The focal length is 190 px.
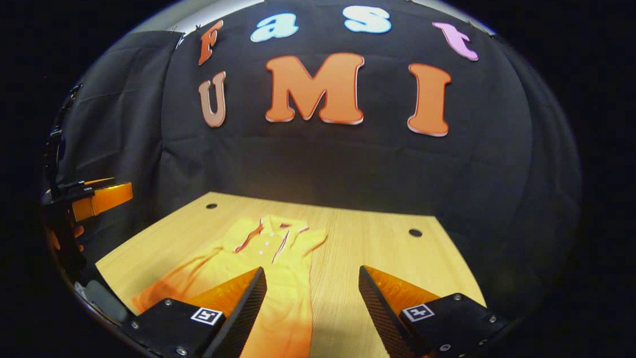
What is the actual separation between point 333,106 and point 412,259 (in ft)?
1.93

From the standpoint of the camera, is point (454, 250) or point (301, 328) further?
point (454, 250)

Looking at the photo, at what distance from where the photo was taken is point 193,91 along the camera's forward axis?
64.5 cm

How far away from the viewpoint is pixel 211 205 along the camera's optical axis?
2.270 feet

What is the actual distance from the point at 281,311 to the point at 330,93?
2.258 feet

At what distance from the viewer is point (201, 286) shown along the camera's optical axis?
0.841ft

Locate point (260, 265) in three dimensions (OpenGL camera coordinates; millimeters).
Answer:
(-134, -228, -366)

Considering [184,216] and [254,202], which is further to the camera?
[254,202]

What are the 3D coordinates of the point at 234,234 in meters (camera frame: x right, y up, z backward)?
(-0.247, -0.182, -0.474)

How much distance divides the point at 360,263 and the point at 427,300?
1.218ft

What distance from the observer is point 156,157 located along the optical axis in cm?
65.4

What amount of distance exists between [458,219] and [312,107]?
2.632ft

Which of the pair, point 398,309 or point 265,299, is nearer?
point 398,309

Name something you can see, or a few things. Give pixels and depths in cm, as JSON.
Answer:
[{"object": "pale wooden tabletop", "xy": [375, 250], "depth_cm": 45.6}]

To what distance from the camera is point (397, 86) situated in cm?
50.2

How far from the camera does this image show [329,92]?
55.7cm

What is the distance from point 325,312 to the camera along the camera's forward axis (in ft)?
0.82

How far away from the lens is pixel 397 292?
87 millimetres
